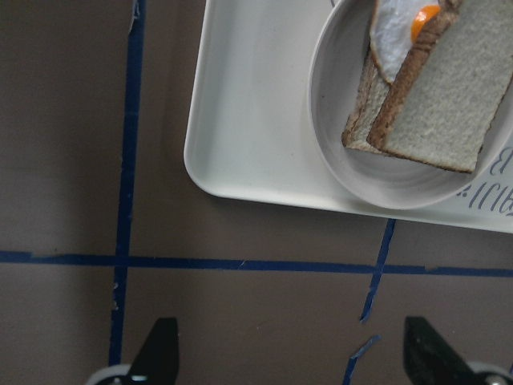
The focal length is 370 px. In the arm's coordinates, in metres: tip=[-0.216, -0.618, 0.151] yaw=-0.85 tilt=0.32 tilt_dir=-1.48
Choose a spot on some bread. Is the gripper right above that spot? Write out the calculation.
Bread: pixel (434, 119)
Where the gripper would land: (222, 208)
Gap right in the image ≈ 0.151 m
Gap up in the image ≈ 0.074 m
Image right, in the arm's axes = (cos(yaw), sin(yaw)) = (cos(-0.85), sin(-0.85)) = (0.660, -0.751)
Image up, in the arm's axes = (-sin(yaw), cos(yaw)) = (0.751, 0.660)
Move = gap right × image right + gap up × image up = 0.151 × (0.660, -0.751) + 0.074 × (0.751, 0.660) = (0.155, -0.065) m
Target = tip + move = (-0.216, -0.618) + (0.155, -0.065) = (-0.061, -0.683) m
Distance to move = √(0.155² + (-0.065)²) = 0.168 m
Lined up (within 0.02 m)? 0.168 ≥ 0.02, so no
